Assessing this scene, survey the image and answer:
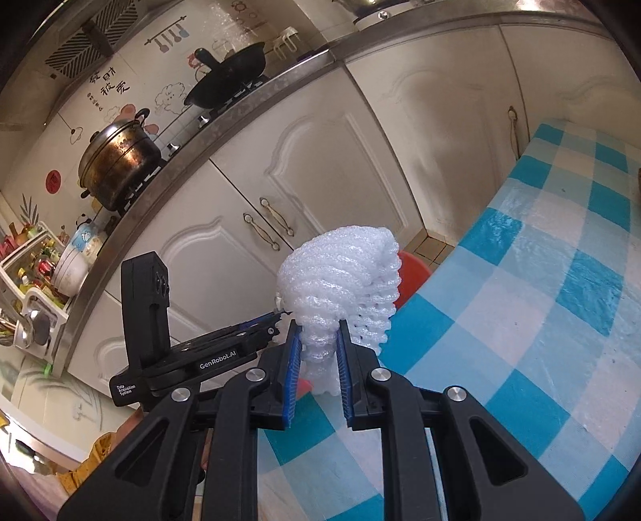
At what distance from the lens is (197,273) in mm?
546

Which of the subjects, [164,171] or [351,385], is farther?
[164,171]

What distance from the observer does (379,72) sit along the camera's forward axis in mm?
428

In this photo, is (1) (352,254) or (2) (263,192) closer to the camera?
(1) (352,254)

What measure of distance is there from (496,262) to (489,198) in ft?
1.476

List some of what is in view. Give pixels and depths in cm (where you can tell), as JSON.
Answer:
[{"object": "white foam fruit net", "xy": [341, 289]}, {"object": "blue-checked table", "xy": [521, 321], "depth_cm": 12.2}]

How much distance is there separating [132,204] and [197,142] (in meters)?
0.187

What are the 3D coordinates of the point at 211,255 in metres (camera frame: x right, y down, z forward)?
(-0.261, -0.023, 0.546)

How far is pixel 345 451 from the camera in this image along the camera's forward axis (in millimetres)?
132

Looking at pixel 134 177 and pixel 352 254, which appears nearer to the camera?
pixel 352 254

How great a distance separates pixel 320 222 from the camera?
2.137 feet

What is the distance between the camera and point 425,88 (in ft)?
1.255

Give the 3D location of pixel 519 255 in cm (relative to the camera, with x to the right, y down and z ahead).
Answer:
(15.5, -0.8, 14.9)

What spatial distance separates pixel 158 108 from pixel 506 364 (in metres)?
1.175

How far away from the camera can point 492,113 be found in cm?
30.4

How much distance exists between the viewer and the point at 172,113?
0.714 meters

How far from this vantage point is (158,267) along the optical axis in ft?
0.577

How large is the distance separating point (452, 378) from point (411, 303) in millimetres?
69
